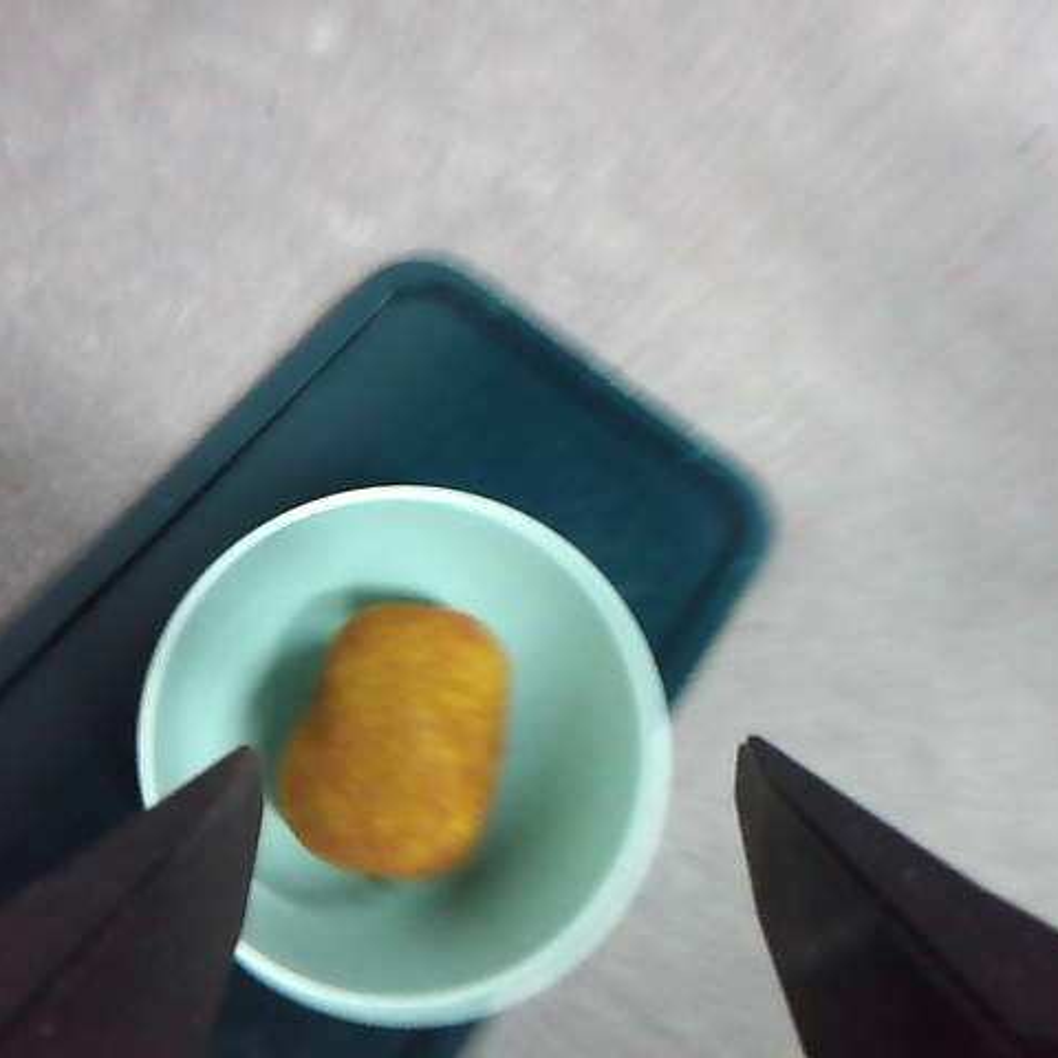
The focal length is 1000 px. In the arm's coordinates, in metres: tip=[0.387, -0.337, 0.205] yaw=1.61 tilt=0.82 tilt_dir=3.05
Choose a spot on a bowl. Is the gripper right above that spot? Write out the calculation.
Bowl: at (609, 772)
Going straight down, the gripper lands at: (424, 906)
Error right in the picture ≈ 0.043 m
Error up in the picture ≈ 0.029 m
Picture right, in the arm's axes = (cos(yaw), sin(yaw)) = (cos(1.61), sin(1.61)) = (-0.039, 0.999)
Picture up, in the arm's axes = (-sin(yaw), cos(yaw)) = (-0.999, -0.039)
Move = error right × picture right + error up × picture up = 0.043 × (-0.039, 0.999) + 0.029 × (-0.999, -0.039) = (-0.031, 0.042) m
Goal = tip + move = (0.387, -0.337) + (-0.031, 0.042) = (0.356, -0.295) m
Length of the move = √((-0.031)² + 0.042²) = 0.052 m
Lined up (within 0.02 m)? 0.052 ≥ 0.02, so no
